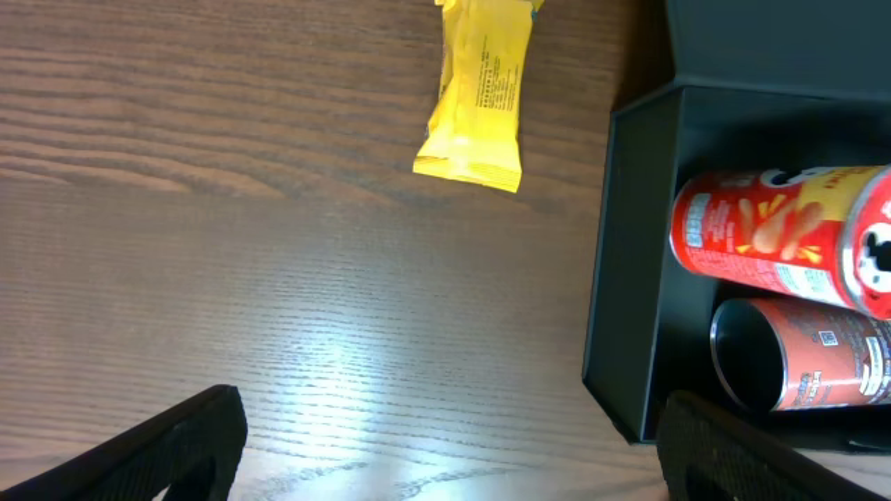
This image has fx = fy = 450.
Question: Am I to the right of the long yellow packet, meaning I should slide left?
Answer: no

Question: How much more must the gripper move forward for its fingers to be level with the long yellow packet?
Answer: About 0.194 meters along the axis.

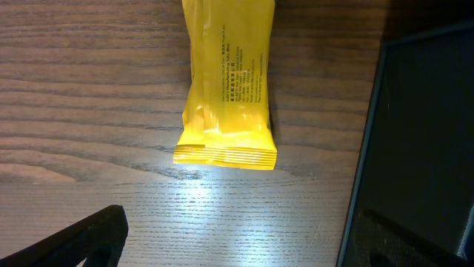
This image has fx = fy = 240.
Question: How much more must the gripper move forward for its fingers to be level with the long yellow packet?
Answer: About 0.058 meters along the axis.

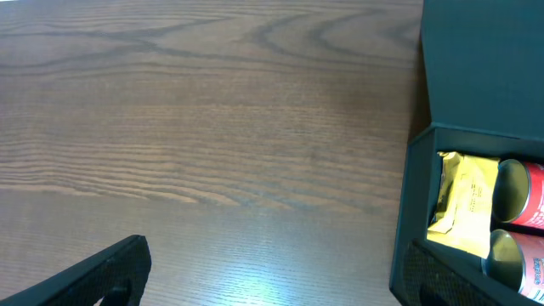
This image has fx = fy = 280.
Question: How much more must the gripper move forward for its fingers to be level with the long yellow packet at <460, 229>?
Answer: About 0.161 meters along the axis.

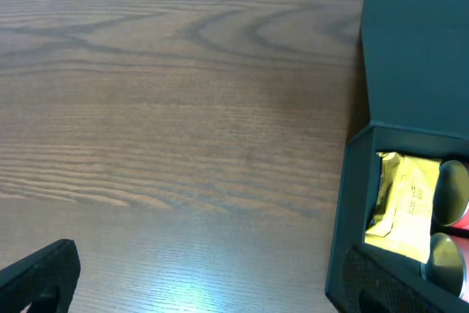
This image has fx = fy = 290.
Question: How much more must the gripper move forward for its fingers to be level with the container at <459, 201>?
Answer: About 0.156 meters along the axis.

